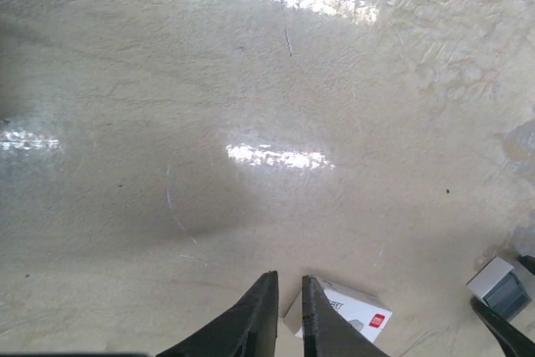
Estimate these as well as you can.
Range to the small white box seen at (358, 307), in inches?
8.1 inches
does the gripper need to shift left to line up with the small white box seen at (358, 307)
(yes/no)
no
